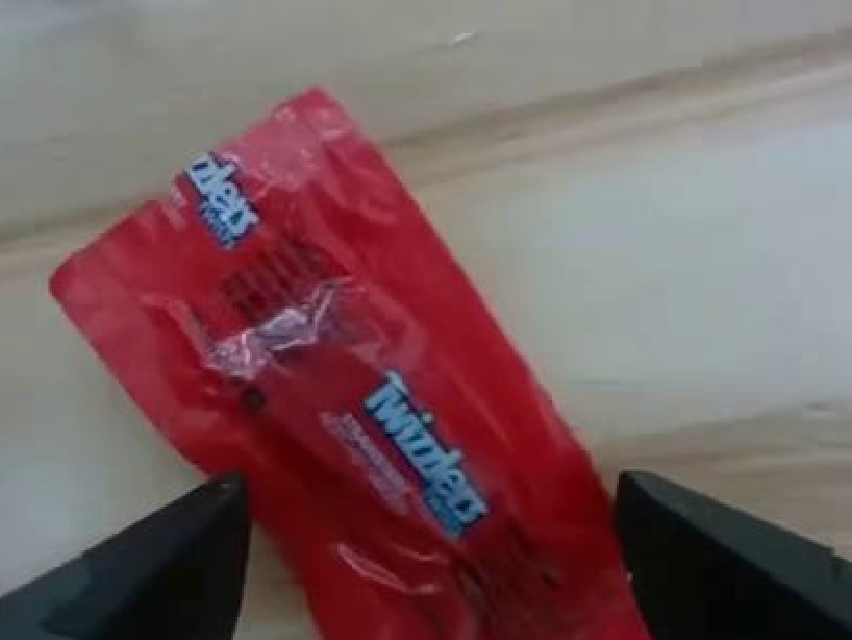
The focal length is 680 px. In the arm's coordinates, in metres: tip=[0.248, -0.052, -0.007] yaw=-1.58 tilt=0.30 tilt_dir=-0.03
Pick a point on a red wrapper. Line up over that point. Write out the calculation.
Red wrapper: at (273, 303)
Going straight down, the gripper lands at: (437, 499)
Offset right in the picture ≈ -0.025 m
Offset up in the picture ≈ 0.031 m
Picture right, in the arm's axes = (cos(yaw), sin(yaw)) = (cos(-1.58), sin(-1.58)) = (-0.009, -1.000)
Picture up, in the arm's axes = (-sin(yaw), cos(yaw)) = (1.000, -0.009)
Move = offset right × picture right + offset up × picture up = -0.025 × (-0.009, -1.000) + 0.031 × (1.000, -0.009) = (0.031, 0.025) m
Target = tip + move = (0.248, -0.052) + (0.031, 0.025) = (0.279, -0.027) m
Length of the move = √(0.031² + 0.025²) = 0.040 m
Lined up already (within 0.02 m)? 0.040 ≥ 0.02, so no
